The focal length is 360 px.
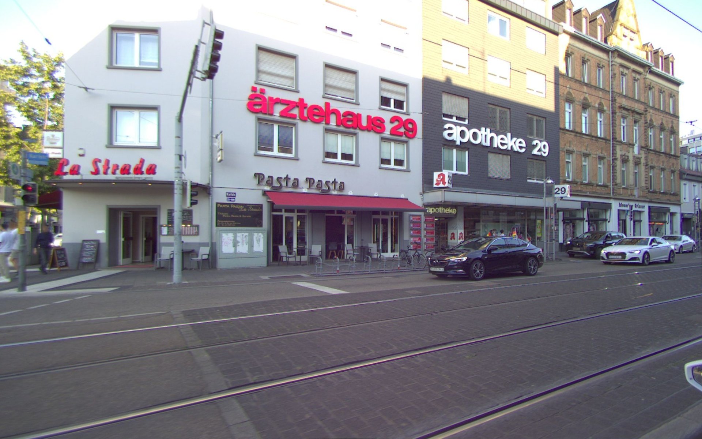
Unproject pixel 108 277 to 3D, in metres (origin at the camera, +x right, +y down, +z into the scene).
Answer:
(-8.00, 1.73, 11.75)

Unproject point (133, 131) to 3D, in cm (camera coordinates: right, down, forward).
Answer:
(-900, -356, 1469)

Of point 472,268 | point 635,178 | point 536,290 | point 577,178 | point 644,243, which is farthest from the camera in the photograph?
point 635,178

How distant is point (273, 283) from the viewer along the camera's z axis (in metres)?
10.8

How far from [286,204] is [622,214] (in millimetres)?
32233

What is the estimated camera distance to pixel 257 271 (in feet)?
43.9

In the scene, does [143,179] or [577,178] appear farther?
[577,178]

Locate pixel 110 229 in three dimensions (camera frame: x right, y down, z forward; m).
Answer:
(-9.85, 0.31, 14.60)

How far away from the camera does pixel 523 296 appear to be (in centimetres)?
792

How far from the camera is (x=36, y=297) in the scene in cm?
852

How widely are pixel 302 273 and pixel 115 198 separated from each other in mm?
8243

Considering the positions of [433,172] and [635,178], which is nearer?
[433,172]

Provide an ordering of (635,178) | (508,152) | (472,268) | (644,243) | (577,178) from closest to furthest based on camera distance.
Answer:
(472,268) → (644,243) → (508,152) → (577,178) → (635,178)

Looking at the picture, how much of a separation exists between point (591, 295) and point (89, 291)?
12.3 meters

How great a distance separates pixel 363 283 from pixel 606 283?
657 centimetres

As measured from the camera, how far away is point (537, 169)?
25.9 m

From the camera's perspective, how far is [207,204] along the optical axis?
48.4 feet

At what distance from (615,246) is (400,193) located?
36.0 ft

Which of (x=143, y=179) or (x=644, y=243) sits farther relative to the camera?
(x=644, y=243)

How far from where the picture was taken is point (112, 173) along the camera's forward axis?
1429 centimetres

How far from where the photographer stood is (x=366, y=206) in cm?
1670

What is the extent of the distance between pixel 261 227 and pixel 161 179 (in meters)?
4.24

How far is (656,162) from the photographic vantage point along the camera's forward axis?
35485 millimetres
